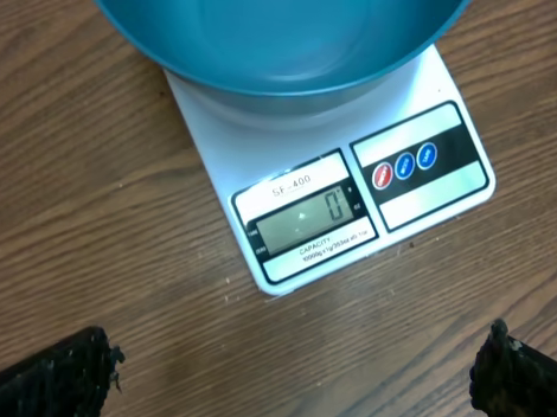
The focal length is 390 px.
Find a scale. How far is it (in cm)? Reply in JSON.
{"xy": [338, 179], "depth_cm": 21.7}
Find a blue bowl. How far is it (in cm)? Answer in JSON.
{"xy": [258, 47], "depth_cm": 21.2}
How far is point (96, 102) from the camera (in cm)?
23.9
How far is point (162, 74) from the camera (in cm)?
24.2
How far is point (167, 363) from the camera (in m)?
0.221
